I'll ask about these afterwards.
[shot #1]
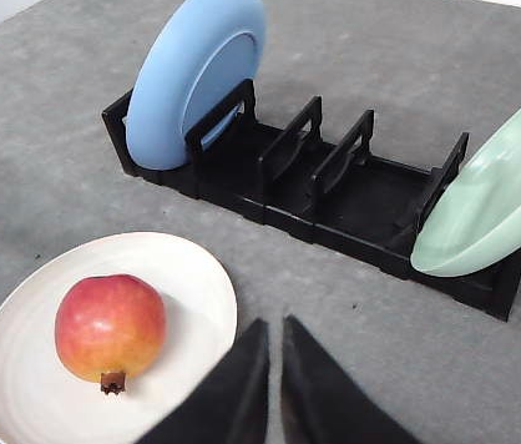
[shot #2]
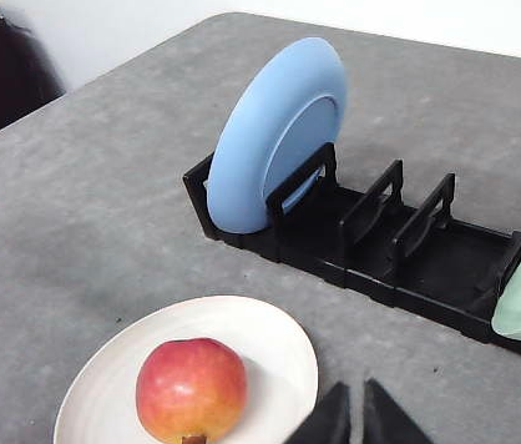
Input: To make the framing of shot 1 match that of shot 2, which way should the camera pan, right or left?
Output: Left.
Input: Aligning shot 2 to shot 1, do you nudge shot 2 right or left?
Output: Left.
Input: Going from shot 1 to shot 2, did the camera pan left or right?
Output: Left.
